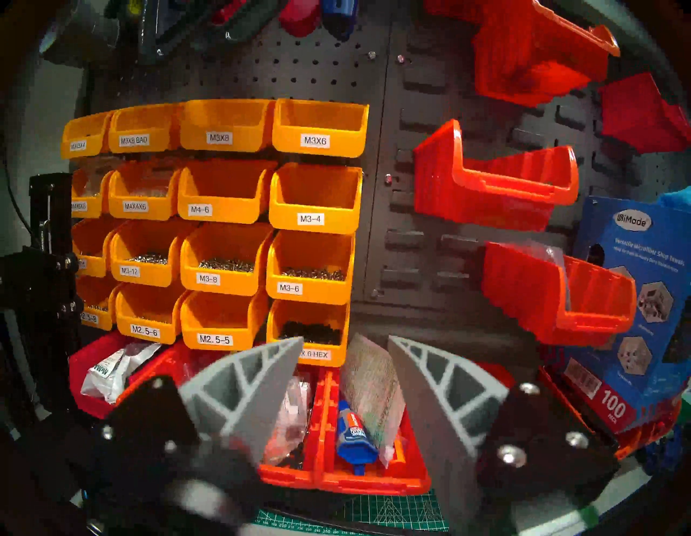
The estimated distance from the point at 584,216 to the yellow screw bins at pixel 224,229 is 46.7 cm.
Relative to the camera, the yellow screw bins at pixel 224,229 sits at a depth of 30.7 cm.
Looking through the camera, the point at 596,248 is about 28.0 cm away.
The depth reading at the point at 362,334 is 37.3 cm.
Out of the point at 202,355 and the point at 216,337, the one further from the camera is the point at 202,355.
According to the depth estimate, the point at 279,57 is 29.7 cm from the camera.
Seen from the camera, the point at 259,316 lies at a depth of 30.5 cm.
